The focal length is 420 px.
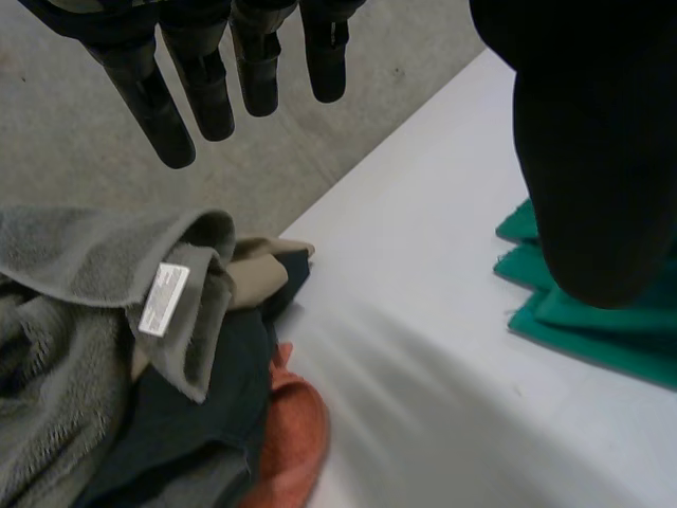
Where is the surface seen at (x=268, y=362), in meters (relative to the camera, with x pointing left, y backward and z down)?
(0.052, -0.303, 0.077)

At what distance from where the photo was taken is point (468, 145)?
1.602 feet

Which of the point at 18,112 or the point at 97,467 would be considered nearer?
the point at 97,467

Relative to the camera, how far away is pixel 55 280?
0.970 ft

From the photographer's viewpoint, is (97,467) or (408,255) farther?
(408,255)

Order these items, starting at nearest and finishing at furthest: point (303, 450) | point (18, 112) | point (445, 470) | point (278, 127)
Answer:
point (445, 470)
point (303, 450)
point (18, 112)
point (278, 127)

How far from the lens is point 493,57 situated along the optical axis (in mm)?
703

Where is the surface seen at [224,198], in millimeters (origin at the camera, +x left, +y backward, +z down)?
(179, -646, -92)

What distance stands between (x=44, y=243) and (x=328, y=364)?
9.35 inches

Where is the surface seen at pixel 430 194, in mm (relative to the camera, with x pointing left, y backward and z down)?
(-98, -452, -69)

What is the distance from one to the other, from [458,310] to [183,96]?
506 mm

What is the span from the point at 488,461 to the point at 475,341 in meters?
0.077

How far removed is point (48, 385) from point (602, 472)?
12.54 inches

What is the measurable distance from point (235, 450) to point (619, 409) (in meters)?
0.191

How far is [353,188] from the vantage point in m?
0.631

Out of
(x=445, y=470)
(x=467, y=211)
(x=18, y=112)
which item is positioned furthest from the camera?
(x=18, y=112)

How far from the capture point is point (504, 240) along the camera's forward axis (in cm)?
31.8

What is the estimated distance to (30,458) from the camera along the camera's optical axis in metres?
0.226

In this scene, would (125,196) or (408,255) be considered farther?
(125,196)

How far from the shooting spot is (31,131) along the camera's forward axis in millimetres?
531

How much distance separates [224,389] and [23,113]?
50.4 cm

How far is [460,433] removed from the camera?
0.724ft

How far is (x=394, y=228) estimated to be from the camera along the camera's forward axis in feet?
1.460
